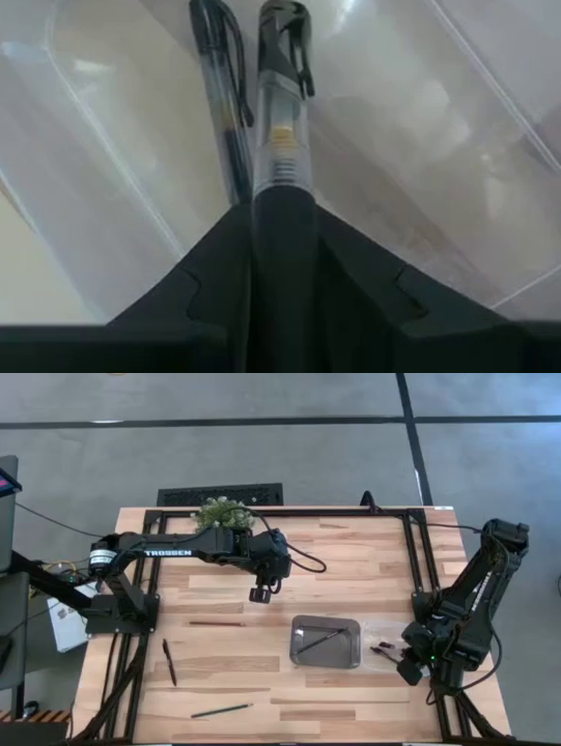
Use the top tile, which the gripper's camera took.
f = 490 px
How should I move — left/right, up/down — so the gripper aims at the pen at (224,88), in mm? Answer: Adjust 11 mm to the left and 11 mm up.
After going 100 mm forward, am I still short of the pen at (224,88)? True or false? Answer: False.
